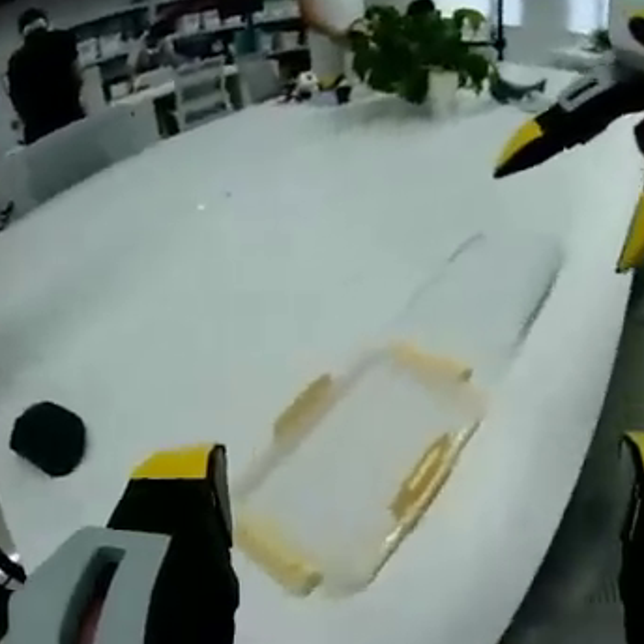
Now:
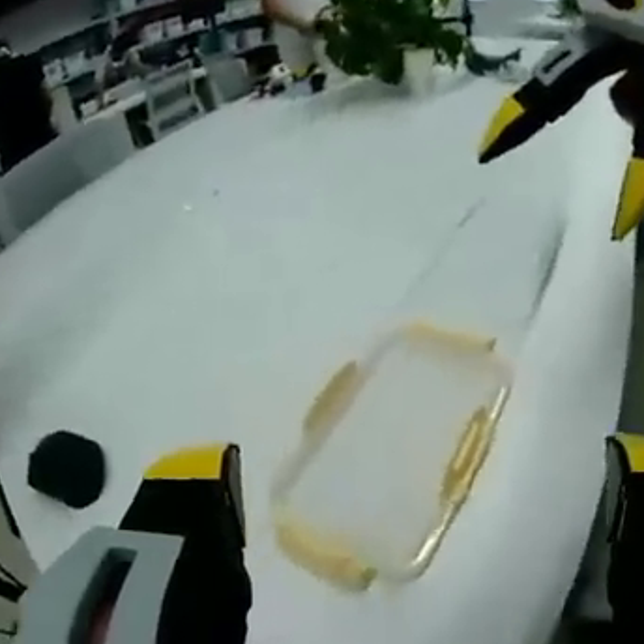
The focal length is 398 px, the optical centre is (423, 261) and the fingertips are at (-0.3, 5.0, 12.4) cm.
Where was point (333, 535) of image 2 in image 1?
[288, 539]
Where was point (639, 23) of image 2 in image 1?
out of view
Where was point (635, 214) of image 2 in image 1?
[640, 249]
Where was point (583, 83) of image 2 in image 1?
[606, 115]
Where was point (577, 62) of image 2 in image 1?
[602, 93]
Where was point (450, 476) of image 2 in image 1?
[404, 495]
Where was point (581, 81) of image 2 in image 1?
[604, 113]
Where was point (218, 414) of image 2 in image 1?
[201, 409]
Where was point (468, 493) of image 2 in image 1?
[423, 513]
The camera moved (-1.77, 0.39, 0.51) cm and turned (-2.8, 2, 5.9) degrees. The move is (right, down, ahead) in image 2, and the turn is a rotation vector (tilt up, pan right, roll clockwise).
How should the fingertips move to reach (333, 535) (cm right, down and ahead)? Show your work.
Match in image 1: (288, 539)
Lens distortion: too large to triangulate
Depth ≈ 19.1 cm
Right of the camera ≈ -5.4 cm
Down from the camera ≈ 16.3 cm
Offset = (right, down, depth) - fingertips = (-5.4, 16.3, 19.1) - (-0.3, 5.0, 12.4) = (-5.1, 11.3, 6.7) cm
If I closed now, would that point be between the fingertips? no
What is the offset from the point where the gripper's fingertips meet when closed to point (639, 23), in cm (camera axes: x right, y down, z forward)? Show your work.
Match in image 1: out of view, so can't triangulate
Depth ≈ 17.9 cm
Right of the camera ≈ 12.9 cm
Down from the camera ≈ -14.2 cm
Offset = (right, down, depth) - fingertips = (12.9, -14.2, 17.9) - (-0.3, 5.0, 12.4) = (13.2, -19.2, 5.5) cm
If I closed now, would that point be between the fingertips? no
